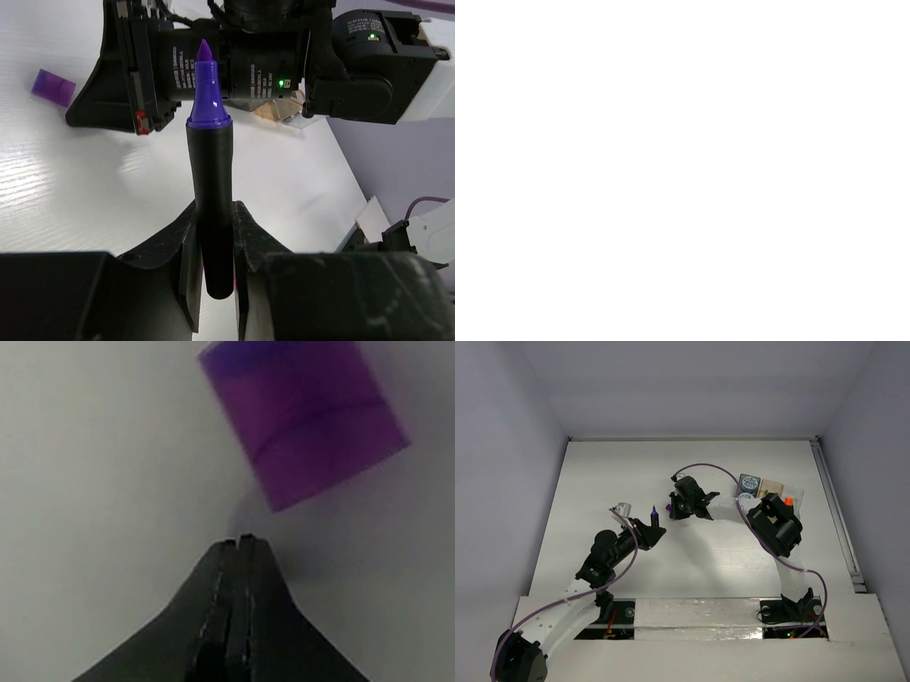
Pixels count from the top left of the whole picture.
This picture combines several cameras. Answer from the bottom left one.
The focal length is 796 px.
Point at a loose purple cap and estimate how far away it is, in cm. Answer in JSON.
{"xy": [303, 394], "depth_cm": 13.5}
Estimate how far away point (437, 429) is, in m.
0.132
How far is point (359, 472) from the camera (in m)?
0.138
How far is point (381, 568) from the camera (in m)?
0.140
